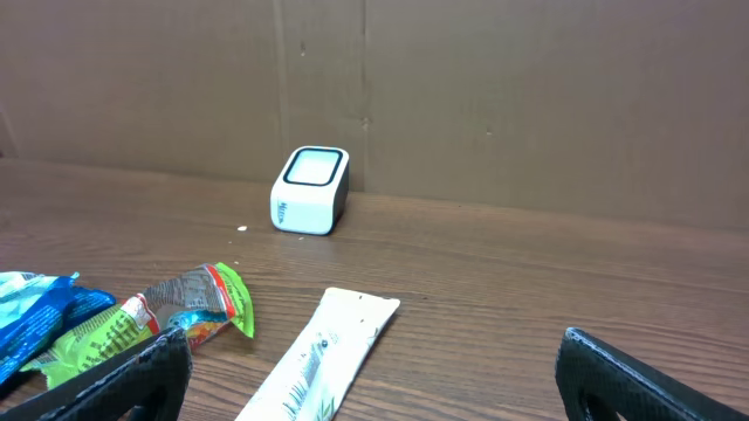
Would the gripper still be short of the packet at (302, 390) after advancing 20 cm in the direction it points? nope
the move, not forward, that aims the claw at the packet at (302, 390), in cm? left by 4.5 cm, down by 13.7 cm
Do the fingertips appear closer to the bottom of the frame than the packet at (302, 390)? nope
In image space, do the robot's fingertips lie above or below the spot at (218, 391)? above
